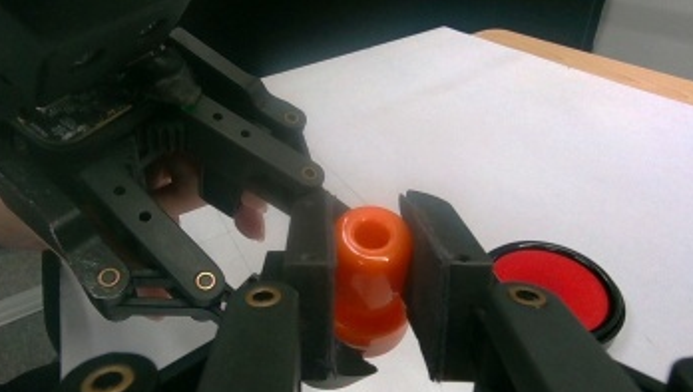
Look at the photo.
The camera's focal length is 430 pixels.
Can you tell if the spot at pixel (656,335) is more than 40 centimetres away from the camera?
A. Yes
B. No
B
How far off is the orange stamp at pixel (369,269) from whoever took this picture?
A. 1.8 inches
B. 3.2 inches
B
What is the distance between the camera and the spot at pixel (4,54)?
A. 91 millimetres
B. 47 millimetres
A
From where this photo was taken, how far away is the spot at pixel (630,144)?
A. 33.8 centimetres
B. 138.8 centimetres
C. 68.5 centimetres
A
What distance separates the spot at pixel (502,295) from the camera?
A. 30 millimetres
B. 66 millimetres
B
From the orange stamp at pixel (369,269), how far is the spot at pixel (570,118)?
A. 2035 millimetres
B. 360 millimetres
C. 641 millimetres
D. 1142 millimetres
B
